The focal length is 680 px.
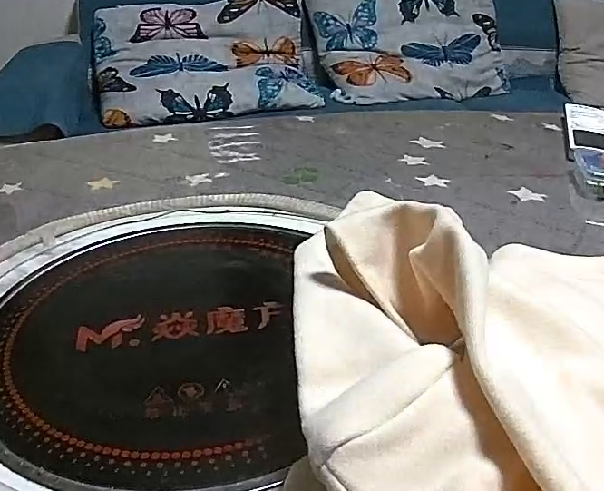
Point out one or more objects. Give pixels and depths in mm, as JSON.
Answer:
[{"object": "round black hob", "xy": [127, 370], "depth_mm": 309}, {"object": "blue sofa", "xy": [36, 98], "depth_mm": 1383}]

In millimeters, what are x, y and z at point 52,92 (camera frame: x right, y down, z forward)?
(-552, -355, 1408)

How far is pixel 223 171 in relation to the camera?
52.6 cm

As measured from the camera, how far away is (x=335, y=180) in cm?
50.6

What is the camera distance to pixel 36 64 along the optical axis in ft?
5.20

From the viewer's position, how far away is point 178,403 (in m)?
0.29

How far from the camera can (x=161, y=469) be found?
9.90 inches

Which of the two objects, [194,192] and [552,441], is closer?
[552,441]

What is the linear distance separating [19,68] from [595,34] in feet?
6.05

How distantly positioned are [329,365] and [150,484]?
84 mm

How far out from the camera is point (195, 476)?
0.814 ft

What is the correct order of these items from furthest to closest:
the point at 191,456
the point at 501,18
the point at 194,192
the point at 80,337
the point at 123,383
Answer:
the point at 501,18 → the point at 194,192 → the point at 80,337 → the point at 123,383 → the point at 191,456

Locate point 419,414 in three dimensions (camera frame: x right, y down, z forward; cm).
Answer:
(3.7, 5.2, 20.4)

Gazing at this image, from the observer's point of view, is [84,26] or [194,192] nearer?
[194,192]

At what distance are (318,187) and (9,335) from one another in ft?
0.81

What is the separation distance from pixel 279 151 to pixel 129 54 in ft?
4.75

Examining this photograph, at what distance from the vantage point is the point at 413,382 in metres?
0.21

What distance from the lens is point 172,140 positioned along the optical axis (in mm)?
600
